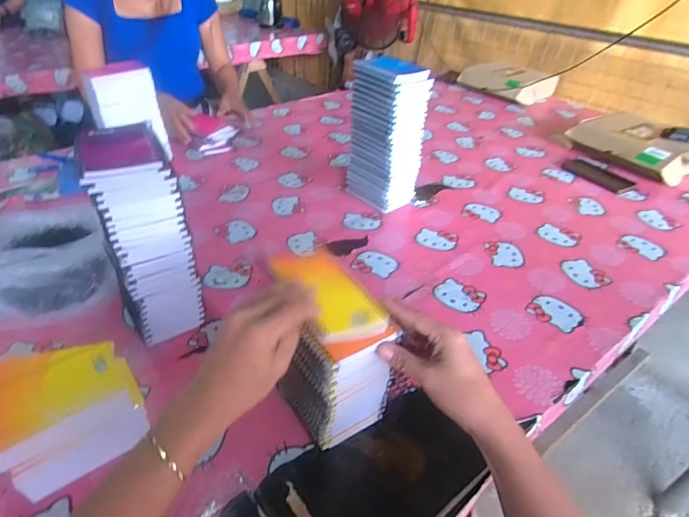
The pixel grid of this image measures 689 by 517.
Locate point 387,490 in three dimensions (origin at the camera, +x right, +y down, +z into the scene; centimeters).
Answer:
(4.7, 25.9, 48.6)

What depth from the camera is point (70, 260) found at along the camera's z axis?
61.8 centimetres

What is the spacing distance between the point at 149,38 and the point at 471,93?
1228mm

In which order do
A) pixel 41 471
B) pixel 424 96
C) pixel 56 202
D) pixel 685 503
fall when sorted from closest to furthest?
pixel 41 471
pixel 424 96
pixel 56 202
pixel 685 503

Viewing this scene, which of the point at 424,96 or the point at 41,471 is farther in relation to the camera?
the point at 424,96

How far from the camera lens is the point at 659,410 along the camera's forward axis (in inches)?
67.25

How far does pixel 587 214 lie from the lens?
1.019 m

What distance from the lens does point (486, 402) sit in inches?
15.65

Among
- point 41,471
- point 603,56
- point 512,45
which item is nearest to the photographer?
point 41,471

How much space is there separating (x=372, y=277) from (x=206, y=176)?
1.787 feet

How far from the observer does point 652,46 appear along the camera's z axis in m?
1.531

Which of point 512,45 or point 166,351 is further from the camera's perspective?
point 512,45

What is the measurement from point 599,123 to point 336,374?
1.235m

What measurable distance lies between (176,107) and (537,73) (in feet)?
4.879

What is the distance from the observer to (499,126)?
1453 mm

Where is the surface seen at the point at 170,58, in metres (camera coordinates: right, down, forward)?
(-0.538, -0.617, 1.293)

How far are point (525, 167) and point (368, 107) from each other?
558mm

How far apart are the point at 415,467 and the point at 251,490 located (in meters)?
0.189

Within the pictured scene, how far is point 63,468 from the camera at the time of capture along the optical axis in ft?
1.465

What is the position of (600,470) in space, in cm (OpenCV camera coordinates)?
(90.3, 75.4, 159.3)

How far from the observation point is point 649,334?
185.3 centimetres

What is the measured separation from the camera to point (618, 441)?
5.282 ft

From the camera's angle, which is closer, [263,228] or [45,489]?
[45,489]
